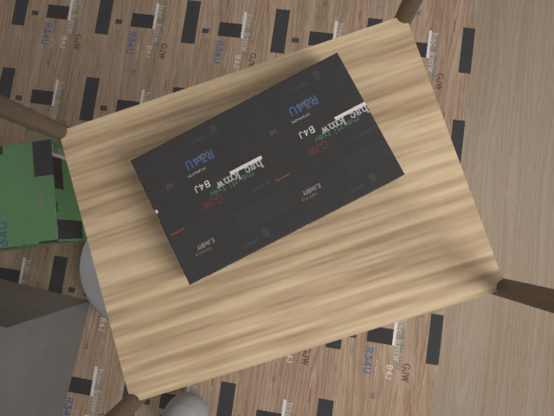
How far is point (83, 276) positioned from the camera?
0.569 metres

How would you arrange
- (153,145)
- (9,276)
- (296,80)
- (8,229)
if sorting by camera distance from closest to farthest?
(296,80), (153,145), (8,229), (9,276)

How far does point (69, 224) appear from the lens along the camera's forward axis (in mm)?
544

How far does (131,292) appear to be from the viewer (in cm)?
26.3

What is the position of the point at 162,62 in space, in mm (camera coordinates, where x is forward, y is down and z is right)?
(611, -245, -194)

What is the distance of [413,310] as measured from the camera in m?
0.250

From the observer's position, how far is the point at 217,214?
0.240 meters

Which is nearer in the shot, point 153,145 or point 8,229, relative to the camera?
point 153,145

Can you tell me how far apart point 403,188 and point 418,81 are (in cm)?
7.9

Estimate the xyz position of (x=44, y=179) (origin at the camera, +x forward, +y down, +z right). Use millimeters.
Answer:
(521, -41, -335)

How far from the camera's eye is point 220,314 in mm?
258

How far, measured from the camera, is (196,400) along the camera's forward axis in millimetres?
527

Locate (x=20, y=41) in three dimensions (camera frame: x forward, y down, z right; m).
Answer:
(0.629, -0.290, -0.447)

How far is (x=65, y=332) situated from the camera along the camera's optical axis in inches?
21.16

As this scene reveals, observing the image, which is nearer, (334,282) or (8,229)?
(334,282)

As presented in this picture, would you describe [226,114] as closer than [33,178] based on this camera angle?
Yes

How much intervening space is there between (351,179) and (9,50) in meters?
0.696

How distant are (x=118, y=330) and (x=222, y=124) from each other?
0.166 metres

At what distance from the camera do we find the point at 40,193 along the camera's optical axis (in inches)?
20.48

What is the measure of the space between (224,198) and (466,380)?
60.74 inches

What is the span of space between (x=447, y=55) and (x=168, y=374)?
60.3 cm

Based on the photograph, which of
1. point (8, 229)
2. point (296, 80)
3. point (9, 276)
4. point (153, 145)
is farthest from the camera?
point (9, 276)

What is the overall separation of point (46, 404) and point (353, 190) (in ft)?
1.870
